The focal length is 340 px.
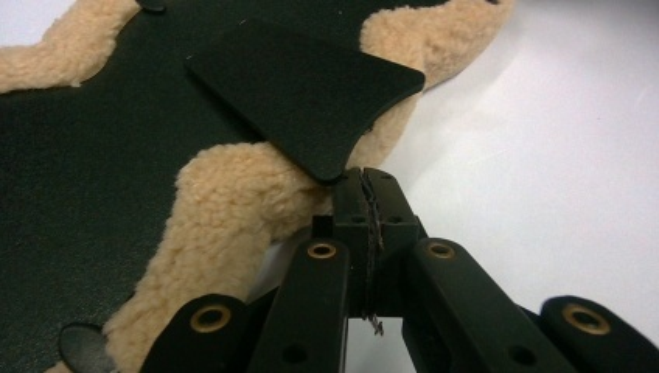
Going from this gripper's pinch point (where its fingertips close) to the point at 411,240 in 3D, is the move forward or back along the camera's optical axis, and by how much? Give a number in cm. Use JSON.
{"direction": "back", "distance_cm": 3.4}

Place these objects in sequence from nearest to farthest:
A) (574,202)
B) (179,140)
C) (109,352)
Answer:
(109,352), (179,140), (574,202)

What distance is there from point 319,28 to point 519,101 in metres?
0.095

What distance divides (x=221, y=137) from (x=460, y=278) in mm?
76

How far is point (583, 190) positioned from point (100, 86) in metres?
0.179

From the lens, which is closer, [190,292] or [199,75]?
[190,292]

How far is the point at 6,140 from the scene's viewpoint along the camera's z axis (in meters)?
0.099

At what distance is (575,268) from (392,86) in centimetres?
8.8

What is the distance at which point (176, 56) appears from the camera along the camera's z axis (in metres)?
0.119

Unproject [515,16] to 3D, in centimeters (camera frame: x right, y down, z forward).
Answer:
(10.1, -9.3, 18.3)

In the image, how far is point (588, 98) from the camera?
15.5 cm

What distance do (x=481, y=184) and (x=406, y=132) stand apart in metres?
0.036

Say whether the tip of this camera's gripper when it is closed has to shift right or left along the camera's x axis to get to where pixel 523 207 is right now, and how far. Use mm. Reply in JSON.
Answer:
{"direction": "right", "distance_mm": 62}

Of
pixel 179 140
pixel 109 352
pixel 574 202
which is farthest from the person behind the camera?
pixel 574 202

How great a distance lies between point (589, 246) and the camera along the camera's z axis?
0.119 m

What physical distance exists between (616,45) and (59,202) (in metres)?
0.250

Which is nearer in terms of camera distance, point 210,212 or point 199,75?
point 210,212

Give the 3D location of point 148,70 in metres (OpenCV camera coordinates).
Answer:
(-0.062, -0.040, 0.115)

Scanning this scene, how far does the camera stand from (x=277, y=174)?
0.304 feet

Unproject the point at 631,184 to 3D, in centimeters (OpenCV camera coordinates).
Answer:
(12.0, -0.1, 13.3)

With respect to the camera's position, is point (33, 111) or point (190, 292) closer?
point (190, 292)

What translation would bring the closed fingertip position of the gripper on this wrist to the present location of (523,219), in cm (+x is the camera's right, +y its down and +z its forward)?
(6.1, 1.0, 1.1)

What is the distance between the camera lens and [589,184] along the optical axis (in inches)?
5.18

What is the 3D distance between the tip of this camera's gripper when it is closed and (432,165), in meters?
0.039

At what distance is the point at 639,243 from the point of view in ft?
0.395

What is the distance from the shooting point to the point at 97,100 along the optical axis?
0.108 metres

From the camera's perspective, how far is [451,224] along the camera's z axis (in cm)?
12.1
